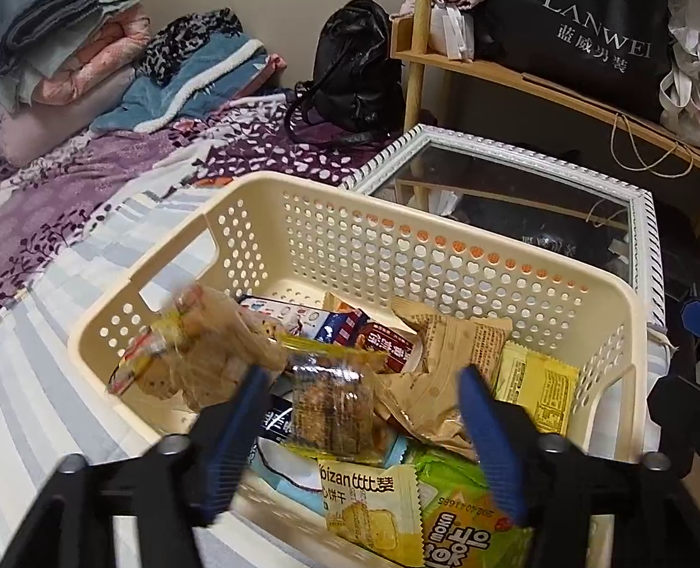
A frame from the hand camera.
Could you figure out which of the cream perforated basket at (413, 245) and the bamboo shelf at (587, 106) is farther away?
For the cream perforated basket at (413, 245) versus the bamboo shelf at (587, 106), the deeper object is the bamboo shelf.
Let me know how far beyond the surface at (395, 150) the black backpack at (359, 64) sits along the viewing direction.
Compared with the surface at (395, 150), the black backpack at (359, 64) is farther from the lens by 12.5 centimetres.
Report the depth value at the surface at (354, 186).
Seen from the camera, the surface at (354, 186) lies at a depth of 47.0 centimetres.
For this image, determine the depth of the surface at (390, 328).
The surface at (390, 328) has a depth from the camera of 23.9 centimetres.
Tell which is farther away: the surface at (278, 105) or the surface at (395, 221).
When the surface at (278, 105) and the surface at (395, 221) are compared by camera distance, the farther is the surface at (278, 105).
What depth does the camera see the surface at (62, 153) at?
From where the picture was taken, the surface at (62, 153) is about 82.7 centimetres away.
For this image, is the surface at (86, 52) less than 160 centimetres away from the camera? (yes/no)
Yes
